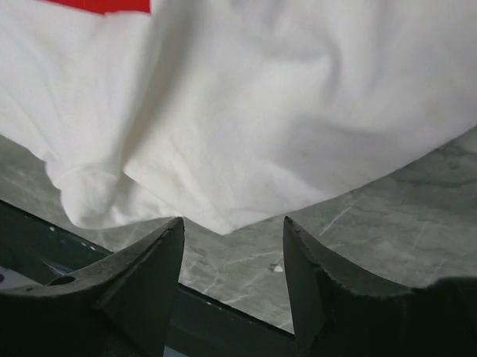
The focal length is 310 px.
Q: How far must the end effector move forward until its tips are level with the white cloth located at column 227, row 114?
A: 6.9 centimetres in the pointing direction.
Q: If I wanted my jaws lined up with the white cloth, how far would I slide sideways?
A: Maybe 0.5 centimetres left.
